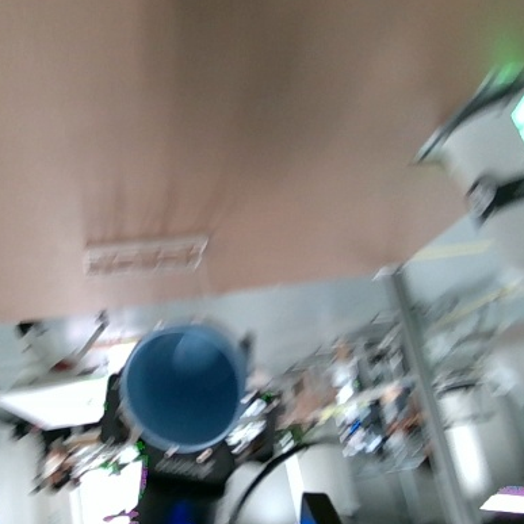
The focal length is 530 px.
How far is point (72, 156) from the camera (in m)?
0.692
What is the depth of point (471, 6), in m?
0.552
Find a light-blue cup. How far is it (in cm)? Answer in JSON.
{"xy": [183, 374], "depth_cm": 36.2}
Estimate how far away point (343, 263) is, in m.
1.313
